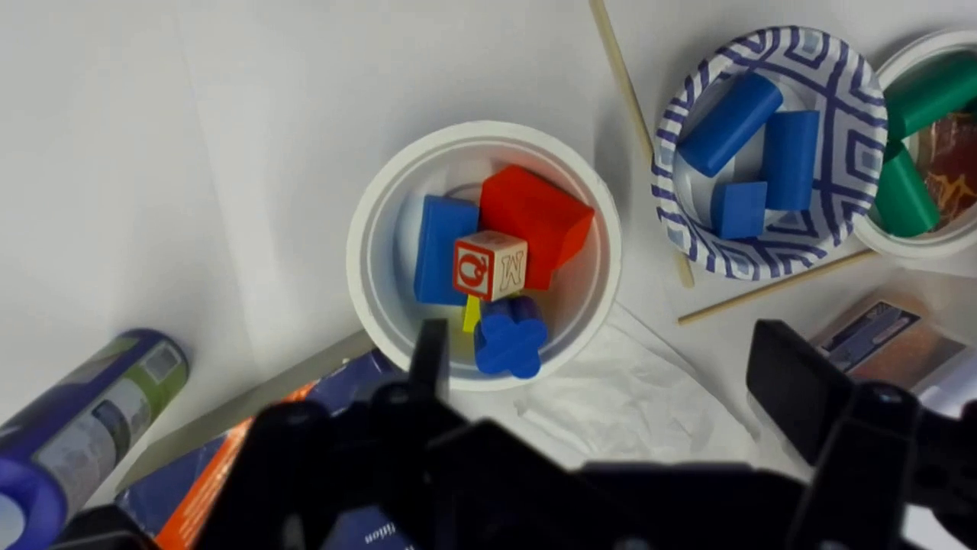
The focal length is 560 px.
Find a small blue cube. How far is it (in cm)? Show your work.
Location: (740, 209)
Edges: (739, 182), (739, 237)
Size in pixels = 237 − 182 = 55 px
Real size ≈ 3.7 cm
Depth = focal length × real size ÷ size in pixels = 560 × 3.7 ÷ 55 = 37.7 cm
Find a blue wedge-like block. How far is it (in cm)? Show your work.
Location: (444, 250)
Edges: (439, 304), (452, 198)
Size in pixels = √((452 − 439)² + (304 − 198)²) = 107 px
Real size ≈ 6.6 cm
Depth = focal length × real size ÷ size in pixels = 560 × 6.6 ÷ 107 = 34.5 cm
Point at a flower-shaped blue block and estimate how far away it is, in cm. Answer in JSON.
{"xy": [511, 336], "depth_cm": 30.9}
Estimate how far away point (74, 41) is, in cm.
31.8
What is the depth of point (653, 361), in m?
0.41
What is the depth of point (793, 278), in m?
0.41
